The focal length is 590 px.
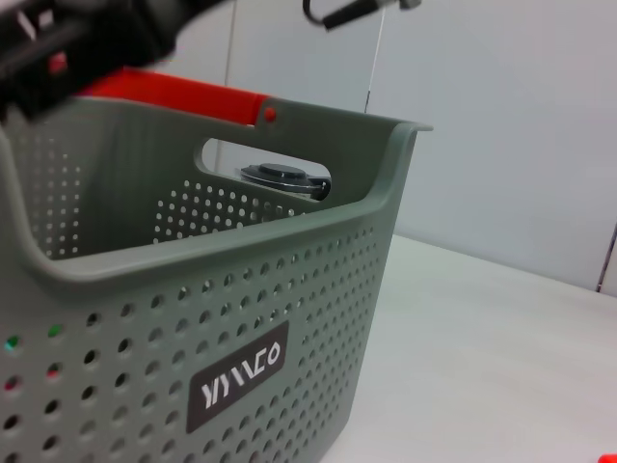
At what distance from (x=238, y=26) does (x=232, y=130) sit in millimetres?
221

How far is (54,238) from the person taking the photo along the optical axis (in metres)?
0.420

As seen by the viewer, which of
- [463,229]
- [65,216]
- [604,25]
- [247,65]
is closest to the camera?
[65,216]

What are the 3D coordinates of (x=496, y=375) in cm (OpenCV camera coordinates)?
(16.1, 11.6, 48.8)

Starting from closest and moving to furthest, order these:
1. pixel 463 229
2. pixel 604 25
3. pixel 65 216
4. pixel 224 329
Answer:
1. pixel 224 329
2. pixel 65 216
3. pixel 604 25
4. pixel 463 229

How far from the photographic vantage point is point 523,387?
47.7 cm

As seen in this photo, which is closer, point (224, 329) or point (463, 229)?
point (224, 329)

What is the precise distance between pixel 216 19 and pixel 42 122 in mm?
229

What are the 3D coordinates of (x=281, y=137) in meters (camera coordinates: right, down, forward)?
(-0.014, -0.067, 0.401)

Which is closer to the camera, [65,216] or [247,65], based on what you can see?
[65,216]

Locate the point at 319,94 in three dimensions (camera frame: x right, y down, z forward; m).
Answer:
(0.023, -0.188, 0.782)

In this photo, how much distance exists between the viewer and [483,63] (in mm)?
846

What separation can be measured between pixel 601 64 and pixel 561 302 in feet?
1.047

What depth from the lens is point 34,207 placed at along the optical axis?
40.2 cm

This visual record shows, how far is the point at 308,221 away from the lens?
0.210m

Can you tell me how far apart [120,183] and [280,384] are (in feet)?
0.862

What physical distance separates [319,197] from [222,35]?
185mm

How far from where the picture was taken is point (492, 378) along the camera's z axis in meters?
0.483

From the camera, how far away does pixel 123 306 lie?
0.150m

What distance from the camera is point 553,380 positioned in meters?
0.499

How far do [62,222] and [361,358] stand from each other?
23.5 cm

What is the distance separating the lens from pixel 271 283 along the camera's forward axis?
0.688 feet
